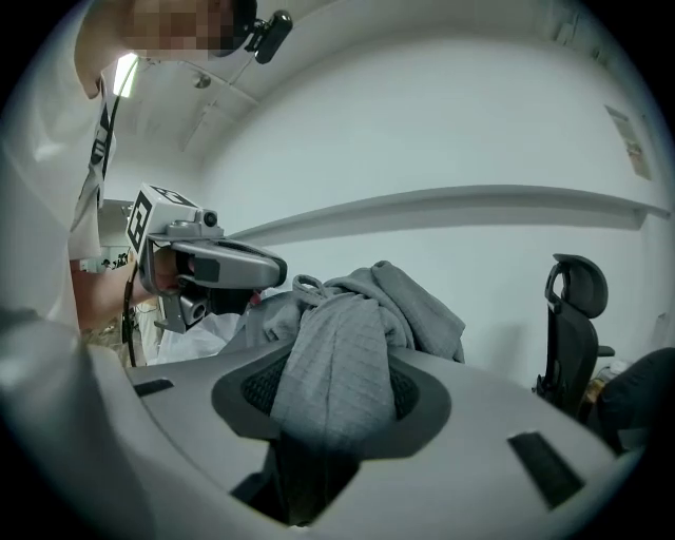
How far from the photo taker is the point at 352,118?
0.777 meters

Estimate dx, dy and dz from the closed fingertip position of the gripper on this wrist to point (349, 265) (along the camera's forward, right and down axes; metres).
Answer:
(0.906, 0.098, -0.058)

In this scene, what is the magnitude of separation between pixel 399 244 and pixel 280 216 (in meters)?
0.834

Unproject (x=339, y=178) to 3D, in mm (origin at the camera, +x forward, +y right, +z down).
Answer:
(852, 21, -504)

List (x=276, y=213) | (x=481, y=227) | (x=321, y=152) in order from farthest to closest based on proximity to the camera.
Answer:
(x=276, y=213), (x=321, y=152), (x=481, y=227)

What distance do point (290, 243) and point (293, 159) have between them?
0.641 meters

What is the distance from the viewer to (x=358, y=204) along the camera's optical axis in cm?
85.6

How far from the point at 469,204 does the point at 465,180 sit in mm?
173

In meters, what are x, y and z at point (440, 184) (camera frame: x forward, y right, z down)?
(0.597, 0.474, -0.371)

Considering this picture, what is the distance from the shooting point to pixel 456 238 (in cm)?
70.0

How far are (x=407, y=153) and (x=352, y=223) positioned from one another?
19.90 inches

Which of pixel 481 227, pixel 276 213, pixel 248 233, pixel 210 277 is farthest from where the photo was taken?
pixel 248 233

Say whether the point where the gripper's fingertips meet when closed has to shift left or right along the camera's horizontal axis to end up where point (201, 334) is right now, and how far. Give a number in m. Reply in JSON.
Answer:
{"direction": "left", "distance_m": 0.643}

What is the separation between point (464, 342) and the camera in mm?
671

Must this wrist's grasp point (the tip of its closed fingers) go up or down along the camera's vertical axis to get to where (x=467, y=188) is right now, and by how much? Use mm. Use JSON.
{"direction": "up", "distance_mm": 408}

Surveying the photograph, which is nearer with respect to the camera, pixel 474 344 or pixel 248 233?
pixel 474 344

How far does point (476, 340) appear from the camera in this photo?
0.641 meters

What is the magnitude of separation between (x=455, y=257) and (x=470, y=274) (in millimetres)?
120

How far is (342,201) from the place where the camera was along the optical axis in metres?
0.848

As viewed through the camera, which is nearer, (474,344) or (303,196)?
(474,344)

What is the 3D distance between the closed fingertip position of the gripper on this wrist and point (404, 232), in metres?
0.862

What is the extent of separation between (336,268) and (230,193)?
1.488 meters

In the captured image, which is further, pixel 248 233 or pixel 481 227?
pixel 248 233

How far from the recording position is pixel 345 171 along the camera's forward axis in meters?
0.828

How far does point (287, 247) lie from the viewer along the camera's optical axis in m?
1.288

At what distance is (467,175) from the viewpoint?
1.736 ft

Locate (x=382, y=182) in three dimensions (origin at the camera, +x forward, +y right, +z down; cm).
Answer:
(73.2, 23.6, -41.9)
